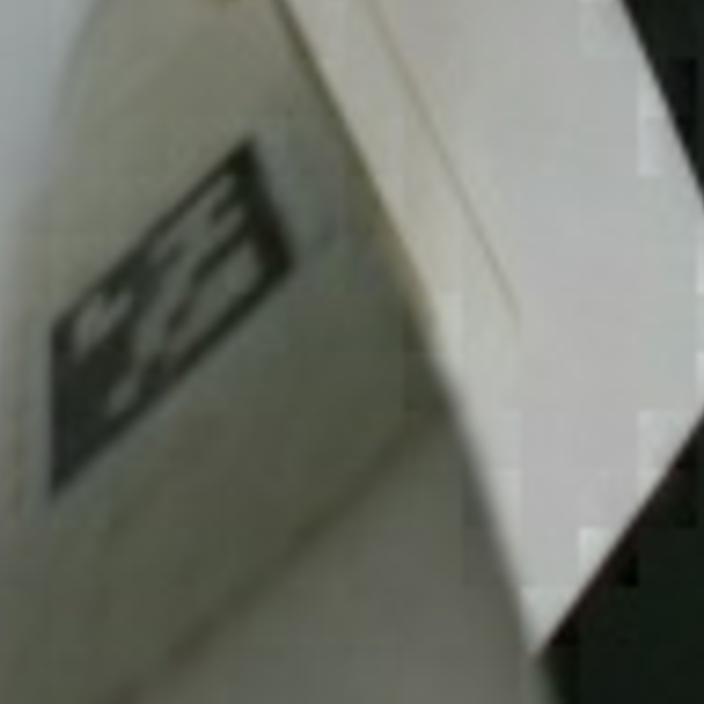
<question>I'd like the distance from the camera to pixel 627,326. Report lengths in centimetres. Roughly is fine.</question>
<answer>Around 14 cm.</answer>
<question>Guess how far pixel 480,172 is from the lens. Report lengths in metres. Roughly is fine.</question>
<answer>Around 0.13 m.</answer>
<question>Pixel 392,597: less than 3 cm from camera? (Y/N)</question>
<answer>N</answer>
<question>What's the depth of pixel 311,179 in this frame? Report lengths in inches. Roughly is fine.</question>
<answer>Its depth is about 4 in.</answer>
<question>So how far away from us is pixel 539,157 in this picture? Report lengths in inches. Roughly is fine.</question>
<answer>Estimated at 5 in.</answer>
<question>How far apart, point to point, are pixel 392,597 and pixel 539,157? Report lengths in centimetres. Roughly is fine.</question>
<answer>Around 7 cm.</answer>
